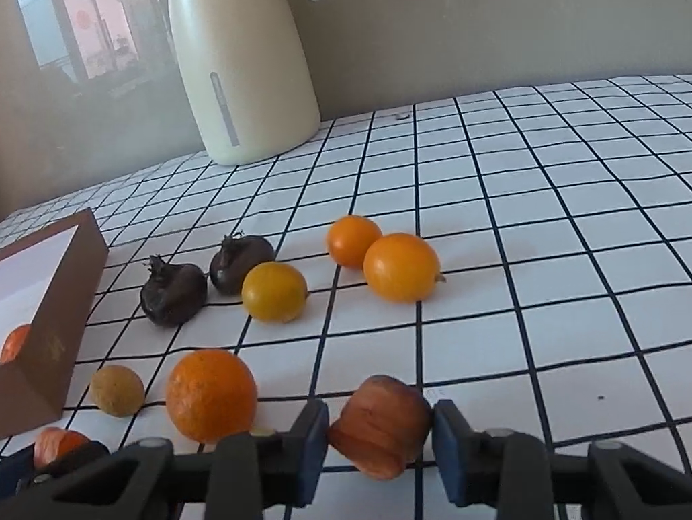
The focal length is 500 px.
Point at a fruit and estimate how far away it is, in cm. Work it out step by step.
Pixel: (275, 289)
Edge pixels: (241, 290), (307, 293)
Apparent size = √((307 - 241)² + (293 - 290)²) = 66 px
Physical size ≈ 3.4 cm
Distance = focal length × physical size / apparent size = 500 × 3.4 / 66 = 25.8 cm
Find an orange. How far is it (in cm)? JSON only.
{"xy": [211, 395], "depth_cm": 18.0}
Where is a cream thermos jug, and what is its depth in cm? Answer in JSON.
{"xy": [242, 58], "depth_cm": 42.8}
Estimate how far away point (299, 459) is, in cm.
9.8
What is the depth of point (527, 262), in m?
0.256
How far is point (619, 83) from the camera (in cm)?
48.8
